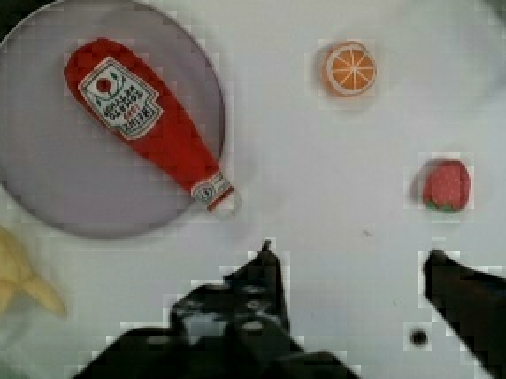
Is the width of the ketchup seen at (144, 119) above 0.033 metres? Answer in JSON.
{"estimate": true}
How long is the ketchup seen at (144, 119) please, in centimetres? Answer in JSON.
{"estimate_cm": 20}
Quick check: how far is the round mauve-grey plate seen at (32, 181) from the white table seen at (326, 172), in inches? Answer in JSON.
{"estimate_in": 12}
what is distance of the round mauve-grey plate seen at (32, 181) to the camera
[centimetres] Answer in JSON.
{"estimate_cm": 54}
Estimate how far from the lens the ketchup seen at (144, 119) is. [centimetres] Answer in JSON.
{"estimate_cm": 50}
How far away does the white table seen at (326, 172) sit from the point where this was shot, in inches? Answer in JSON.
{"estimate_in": 22}
